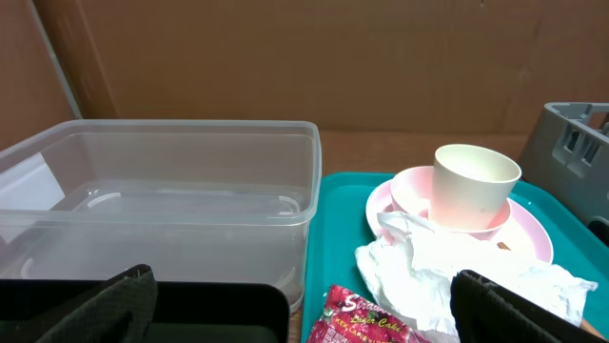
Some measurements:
end-effector offset to the wrapper near (366, 319) (centimetres; use signs: + is right and up and forward):
4.7, -13.4, 9.2
the whitish cup near (474, 186) offset from fingertips along pointing direction (centimetres):
17.4
Euclidean distance to the pink bowl near (411, 195) from fingertips (centimetres):
32.3
